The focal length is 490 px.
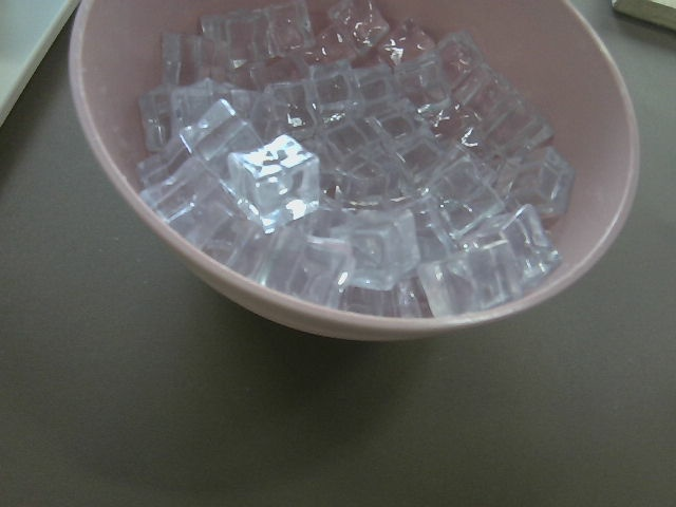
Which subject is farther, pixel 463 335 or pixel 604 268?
pixel 604 268

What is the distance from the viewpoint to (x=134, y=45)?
0.609ft

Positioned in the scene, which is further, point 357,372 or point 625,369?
point 625,369

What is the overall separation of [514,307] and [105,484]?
0.541ft

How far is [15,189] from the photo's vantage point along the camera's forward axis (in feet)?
0.78

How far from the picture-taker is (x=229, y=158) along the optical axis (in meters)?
0.18

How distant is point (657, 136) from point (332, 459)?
307 millimetres

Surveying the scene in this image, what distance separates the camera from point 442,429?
0.724 ft

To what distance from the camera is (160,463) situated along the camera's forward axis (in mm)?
195

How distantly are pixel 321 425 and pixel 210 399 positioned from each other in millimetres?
49

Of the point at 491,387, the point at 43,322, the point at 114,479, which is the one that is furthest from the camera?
the point at 491,387

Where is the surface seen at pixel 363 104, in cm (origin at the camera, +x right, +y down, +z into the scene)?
(1.2, -7.3, 23.6)

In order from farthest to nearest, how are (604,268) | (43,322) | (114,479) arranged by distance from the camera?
1. (604,268)
2. (43,322)
3. (114,479)

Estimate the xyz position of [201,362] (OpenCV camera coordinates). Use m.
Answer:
(-0.060, 0.046, 0.215)

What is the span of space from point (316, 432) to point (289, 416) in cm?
1.3

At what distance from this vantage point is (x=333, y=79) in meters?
0.24

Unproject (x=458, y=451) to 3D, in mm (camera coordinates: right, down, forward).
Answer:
(53, 86, 218)

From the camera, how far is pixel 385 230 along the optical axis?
18.6 centimetres

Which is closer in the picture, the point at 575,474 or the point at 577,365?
the point at 575,474

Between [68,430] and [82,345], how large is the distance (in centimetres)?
3.4

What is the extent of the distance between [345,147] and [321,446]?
0.13 m

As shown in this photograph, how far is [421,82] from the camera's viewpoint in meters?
0.24

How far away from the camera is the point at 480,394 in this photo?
23.2 centimetres
